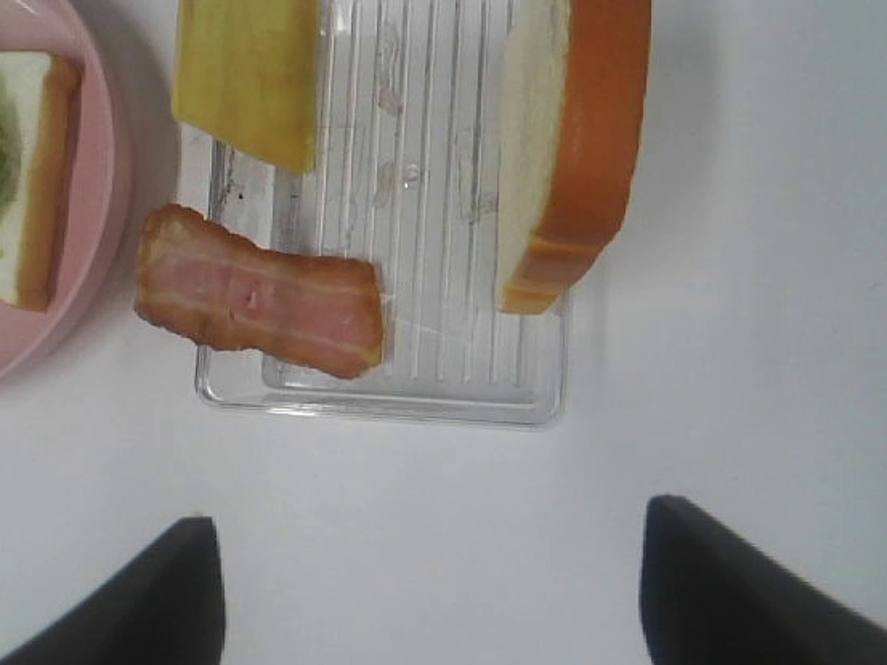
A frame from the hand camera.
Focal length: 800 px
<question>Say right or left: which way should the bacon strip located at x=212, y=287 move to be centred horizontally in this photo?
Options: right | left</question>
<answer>right</answer>
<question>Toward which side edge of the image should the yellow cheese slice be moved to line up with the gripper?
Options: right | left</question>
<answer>right</answer>
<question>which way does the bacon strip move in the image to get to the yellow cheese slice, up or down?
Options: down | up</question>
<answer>up</answer>
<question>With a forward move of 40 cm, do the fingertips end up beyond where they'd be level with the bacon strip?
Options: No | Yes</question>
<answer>Yes</answer>
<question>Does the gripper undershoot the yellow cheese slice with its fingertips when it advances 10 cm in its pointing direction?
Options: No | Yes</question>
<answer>Yes</answer>
